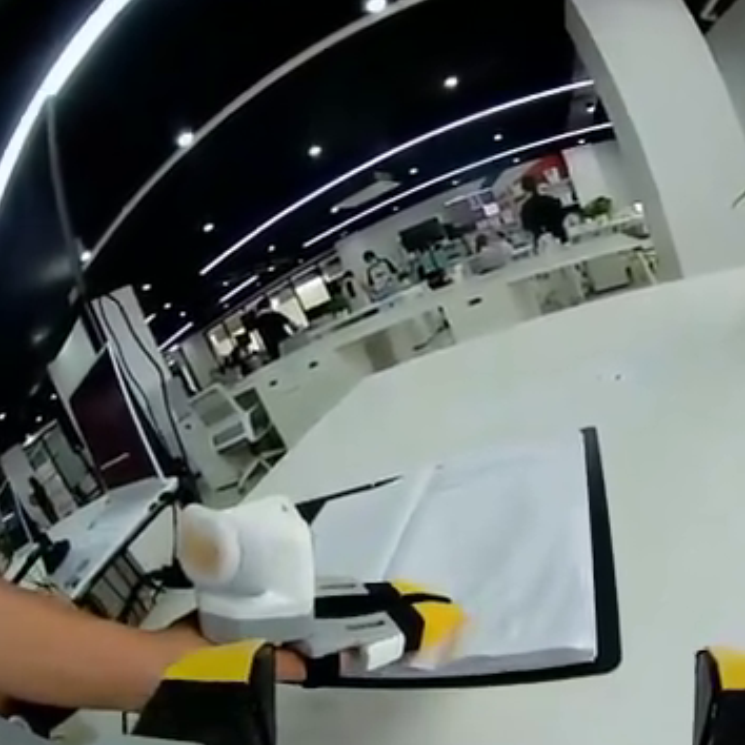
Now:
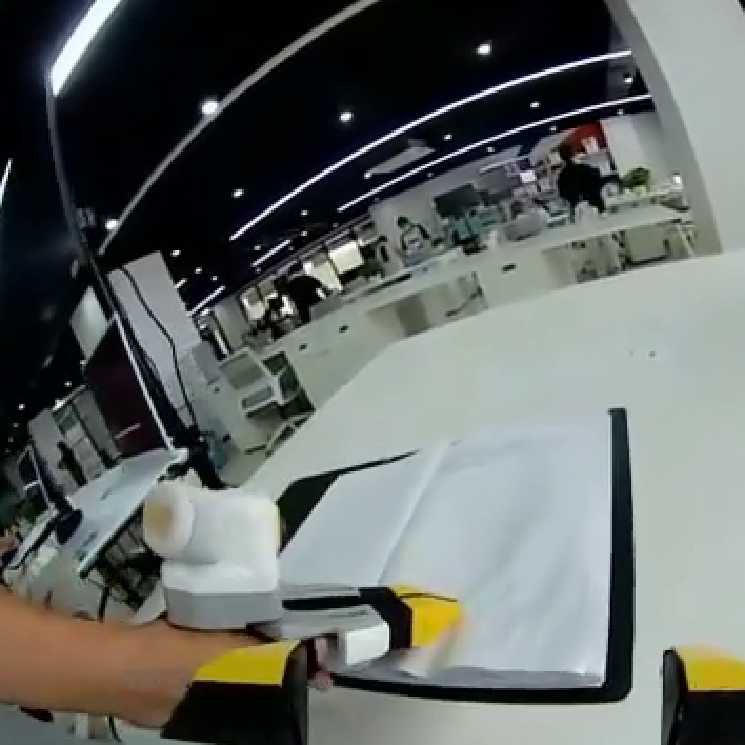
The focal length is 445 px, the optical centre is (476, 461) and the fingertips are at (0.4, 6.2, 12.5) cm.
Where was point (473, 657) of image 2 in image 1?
[474, 648]
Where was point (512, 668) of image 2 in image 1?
[509, 652]
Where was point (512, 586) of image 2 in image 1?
[506, 586]
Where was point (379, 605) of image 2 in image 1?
[391, 609]
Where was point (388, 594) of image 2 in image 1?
[393, 593]
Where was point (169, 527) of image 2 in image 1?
[216, 555]
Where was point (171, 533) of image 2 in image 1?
[219, 562]
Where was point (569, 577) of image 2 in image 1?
[557, 576]
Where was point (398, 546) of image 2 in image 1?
[394, 559]
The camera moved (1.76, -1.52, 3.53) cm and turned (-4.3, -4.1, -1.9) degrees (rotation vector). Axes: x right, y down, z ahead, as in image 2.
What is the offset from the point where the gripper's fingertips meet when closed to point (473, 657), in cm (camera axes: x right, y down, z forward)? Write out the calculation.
In image 1: (474, 648)
Lens distortion: small
With the camera's turn undone = (474, 648) rotated by (4.3, 4.1, 1.9) degrees = (500, 610)
Parallax in y = 610 − 657 = -47 px
Pixels from centre = 610 − 461 = 149 px
Depth = (focal length × move down − pixels from centre × move ahead) ÷ parallax = (445 × (-1.52) − 149 × 3.53) ÷ (-47) = (-676.4 − 525.97) ÷ (-47) = -1202.37 ÷ (-47) = 25.6 cm
Right of the camera ≈ -0.2 cm
Down from the camera ≈ 12.1 cm
Offset = (right, down, depth) − fingertips = (-0.2, 12.1, 25.6) − (0.4, 6.2, 12.5) = (-0.6, 5.9, 13.1) cm
Between the fingers? no
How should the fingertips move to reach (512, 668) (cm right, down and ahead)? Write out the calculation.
In image 1: (509, 652)
Lens distortion: noticeable, but triangulation still works here
With the camera's turn undone = (509, 652) rotated by (4.3, 4.1, 1.9) degrees = (534, 616)
Parallax in y = 616 − 668 = -52 px
Pixels from centre = 616 − 461 = 155 px
Depth = (focal length × move down − pixels from centre × move ahead) ÷ parallax = (445 × (-1.52) − 155 × 3.53) ÷ (-52) = (-676.4 − 547.15) ÷ (-52) = -1223.55 ÷ (-52) = 23.5 cm
Right of the camera ≈ 2.0 cm
Down from the camera ≈ 11.8 cm
Offset = (right, down, depth) − fingertips = (2.0, 11.8, 23.5) − (0.4, 6.2, 12.5) = (1.6, 5.6, 11.0) cm
Between the fingers? no
